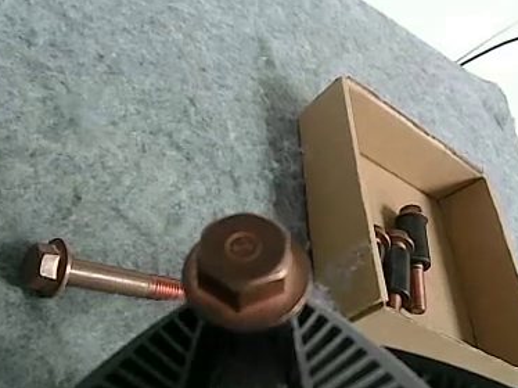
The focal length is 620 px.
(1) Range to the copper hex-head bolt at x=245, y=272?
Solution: 10.7 cm
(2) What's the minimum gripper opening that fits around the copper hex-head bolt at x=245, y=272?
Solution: 2.2 cm
